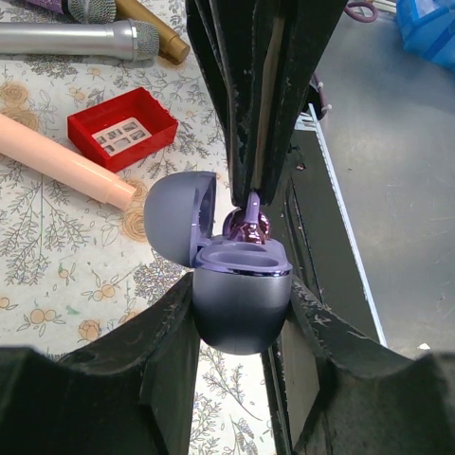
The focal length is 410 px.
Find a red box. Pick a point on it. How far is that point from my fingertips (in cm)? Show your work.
Where the fingertips would meet: at (240, 283), depth ≈ 14.9 cm
Red box: at (134, 106), depth ≈ 47.1 cm
Ahead = object depth − fingertip depth = 47.1 − 14.9 = 32.2 cm
Right of the fingertips ≈ -12.8 cm
Down from the fingertips ≈ -16.4 cm
Distance = √(ahead² + right² + down²) = √(32.2² + (-12.8)² + (-16.4)²) = 38.3 cm
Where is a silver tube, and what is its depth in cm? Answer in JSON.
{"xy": [109, 40], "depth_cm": 48.4}
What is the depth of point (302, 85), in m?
0.123
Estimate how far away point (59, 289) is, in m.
0.358
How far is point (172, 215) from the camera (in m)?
0.107
